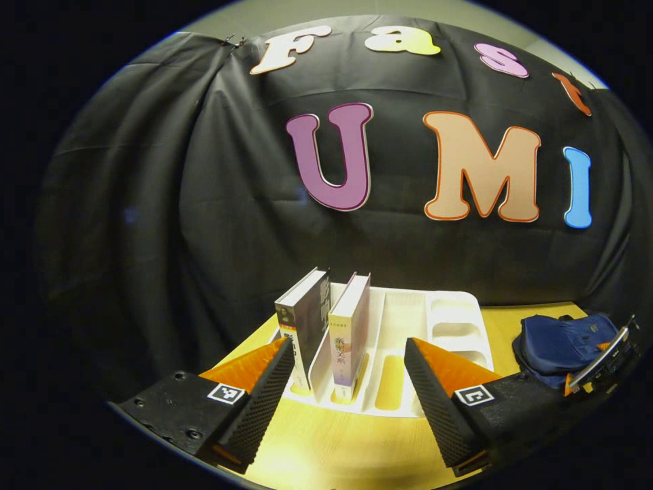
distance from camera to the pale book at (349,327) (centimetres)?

about 23.5 cm

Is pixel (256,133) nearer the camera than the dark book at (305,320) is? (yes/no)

no

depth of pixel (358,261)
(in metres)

about 0.603 m

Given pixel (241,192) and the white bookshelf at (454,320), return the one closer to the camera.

the white bookshelf at (454,320)

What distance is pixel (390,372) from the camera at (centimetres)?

about 36.5 cm

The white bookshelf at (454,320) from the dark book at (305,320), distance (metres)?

about 0.238 m

